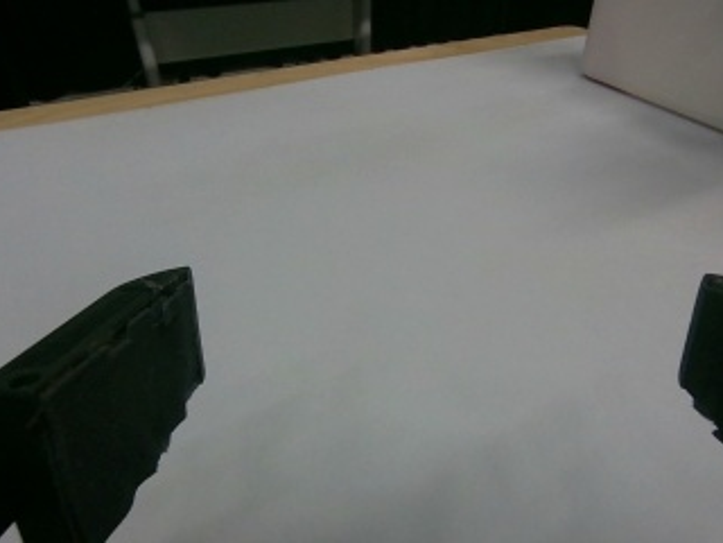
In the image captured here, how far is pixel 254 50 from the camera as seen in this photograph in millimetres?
1712

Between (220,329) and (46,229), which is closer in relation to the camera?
(220,329)

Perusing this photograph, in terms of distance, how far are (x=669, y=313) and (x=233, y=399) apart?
7.67 inches

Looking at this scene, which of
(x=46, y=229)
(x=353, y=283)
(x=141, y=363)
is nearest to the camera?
(x=141, y=363)

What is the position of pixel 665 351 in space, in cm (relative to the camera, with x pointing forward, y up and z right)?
(20.0, -3.4, 13.0)

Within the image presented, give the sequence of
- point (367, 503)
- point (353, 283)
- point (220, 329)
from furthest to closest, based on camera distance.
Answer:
point (353, 283)
point (220, 329)
point (367, 503)

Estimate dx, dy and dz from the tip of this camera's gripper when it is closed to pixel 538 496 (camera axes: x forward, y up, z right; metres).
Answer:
(0.042, -0.065, 0.040)

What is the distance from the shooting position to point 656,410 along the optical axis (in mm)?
178

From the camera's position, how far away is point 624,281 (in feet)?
0.766

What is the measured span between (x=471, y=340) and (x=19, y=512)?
0.168 meters

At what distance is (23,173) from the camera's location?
0.309 metres

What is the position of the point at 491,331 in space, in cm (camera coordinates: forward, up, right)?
(20.9, -2.6, 5.7)

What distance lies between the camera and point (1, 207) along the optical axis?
0.280m

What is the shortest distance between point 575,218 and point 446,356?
134 mm

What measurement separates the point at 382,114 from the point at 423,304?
0.705 ft

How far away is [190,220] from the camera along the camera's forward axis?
272mm

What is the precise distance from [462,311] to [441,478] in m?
0.080

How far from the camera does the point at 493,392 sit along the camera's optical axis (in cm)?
18.5

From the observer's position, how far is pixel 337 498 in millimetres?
156

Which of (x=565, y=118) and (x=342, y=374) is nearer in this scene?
(x=342, y=374)

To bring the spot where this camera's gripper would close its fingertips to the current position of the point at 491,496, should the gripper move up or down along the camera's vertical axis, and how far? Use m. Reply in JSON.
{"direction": "down", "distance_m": 0.065}

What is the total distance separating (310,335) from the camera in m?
0.208

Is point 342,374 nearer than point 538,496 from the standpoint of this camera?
No

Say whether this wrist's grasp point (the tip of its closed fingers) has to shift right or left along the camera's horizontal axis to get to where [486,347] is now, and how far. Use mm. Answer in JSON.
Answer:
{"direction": "right", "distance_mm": 35}

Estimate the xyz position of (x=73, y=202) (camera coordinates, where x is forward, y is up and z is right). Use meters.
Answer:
(0.285, 0.039, -0.160)

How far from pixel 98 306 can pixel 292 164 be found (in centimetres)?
25.5

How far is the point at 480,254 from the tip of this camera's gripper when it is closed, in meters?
0.145
